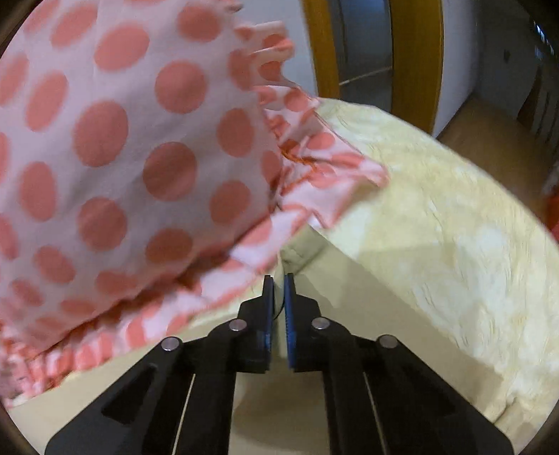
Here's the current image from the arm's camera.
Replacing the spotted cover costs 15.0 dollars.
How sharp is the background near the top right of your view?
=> Rather blurry
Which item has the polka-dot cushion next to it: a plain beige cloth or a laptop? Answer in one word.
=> Cloth
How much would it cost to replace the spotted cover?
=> 15.0 dollars
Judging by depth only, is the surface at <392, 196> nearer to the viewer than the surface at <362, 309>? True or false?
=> false
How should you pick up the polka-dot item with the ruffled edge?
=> Grip a fold of its fabric gently and lift slowly so the ruffle doesn't tear.
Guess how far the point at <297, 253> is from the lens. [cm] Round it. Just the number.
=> 12
